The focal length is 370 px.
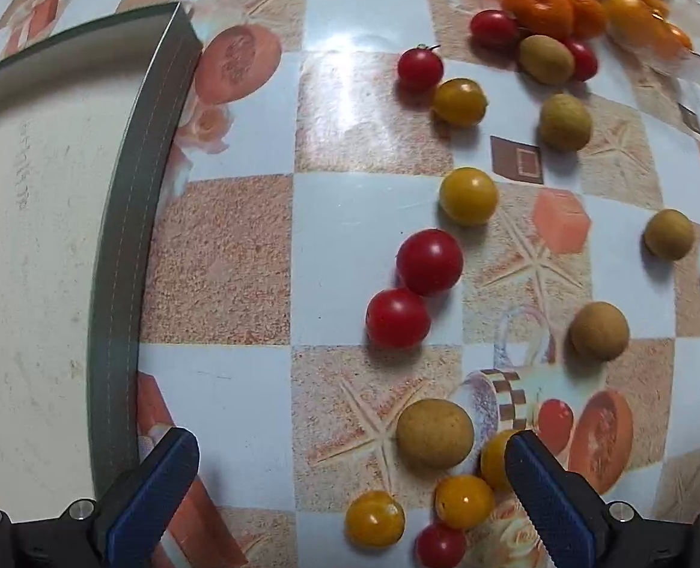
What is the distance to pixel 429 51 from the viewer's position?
13.1cm

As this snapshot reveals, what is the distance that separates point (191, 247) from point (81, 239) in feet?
0.179

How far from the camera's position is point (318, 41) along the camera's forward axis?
14.7 centimetres

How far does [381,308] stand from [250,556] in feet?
0.379

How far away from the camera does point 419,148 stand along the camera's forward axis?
141 millimetres

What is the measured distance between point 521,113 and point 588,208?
0.172 feet

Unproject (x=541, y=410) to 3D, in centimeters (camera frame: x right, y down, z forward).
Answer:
(7.8, 4.9, 12.9)

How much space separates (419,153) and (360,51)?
5.9 centimetres

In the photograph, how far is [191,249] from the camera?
13.4 cm

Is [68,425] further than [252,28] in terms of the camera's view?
No

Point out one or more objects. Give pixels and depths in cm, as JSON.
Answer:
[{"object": "shallow cream tray", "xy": [124, 250], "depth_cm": 11.3}]

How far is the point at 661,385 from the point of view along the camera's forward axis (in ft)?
0.428

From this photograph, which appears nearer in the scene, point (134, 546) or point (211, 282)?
point (134, 546)

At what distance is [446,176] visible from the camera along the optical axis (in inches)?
5.05

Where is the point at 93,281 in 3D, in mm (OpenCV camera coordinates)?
(-80, -3, 96)

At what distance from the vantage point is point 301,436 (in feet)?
0.412

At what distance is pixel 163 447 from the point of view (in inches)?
3.36

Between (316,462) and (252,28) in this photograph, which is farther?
(252,28)
